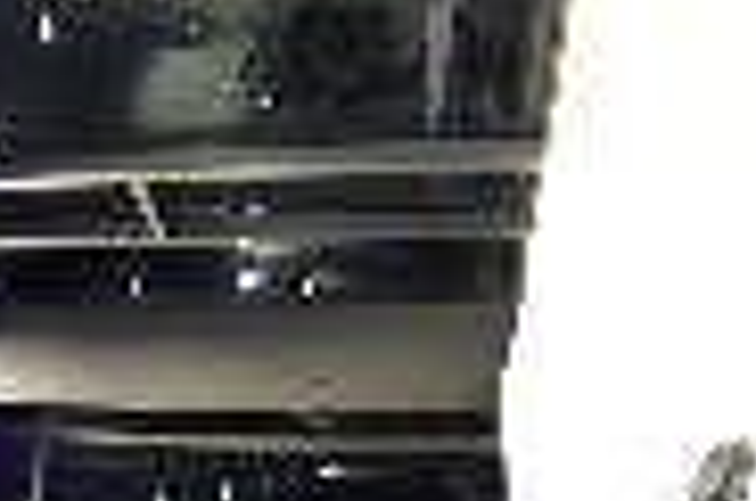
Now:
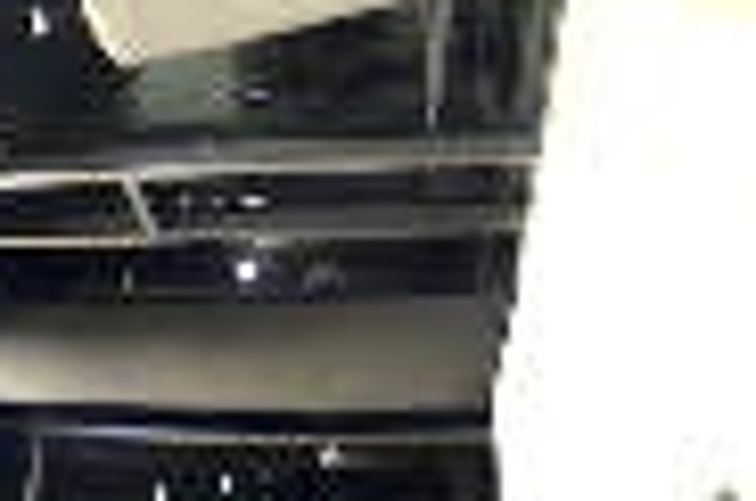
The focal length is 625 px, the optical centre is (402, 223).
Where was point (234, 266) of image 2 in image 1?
[236, 273]
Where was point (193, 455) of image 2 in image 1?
[194, 460]
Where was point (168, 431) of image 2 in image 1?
[170, 435]
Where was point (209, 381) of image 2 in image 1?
[211, 385]
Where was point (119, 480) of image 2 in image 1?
[120, 484]
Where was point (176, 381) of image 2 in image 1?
[179, 384]
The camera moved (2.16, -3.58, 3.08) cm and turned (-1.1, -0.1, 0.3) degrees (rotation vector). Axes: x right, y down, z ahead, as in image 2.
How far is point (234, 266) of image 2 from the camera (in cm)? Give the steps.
Match in image 1: (236, 273)
Lens distortion: small
Corrected for the turn = (236, 273) rotated by (1.1, 0.1, -0.3) degrees = (238, 262)
Parallax in x = 238 - 234 = 4 px, too small to triangulate
Depth by eye ~ 340.3 cm
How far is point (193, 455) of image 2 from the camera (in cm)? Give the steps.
Match in image 1: (194, 460)
Lens distortion: too large to triangulate
Depth by eye ~ 355.4 cm
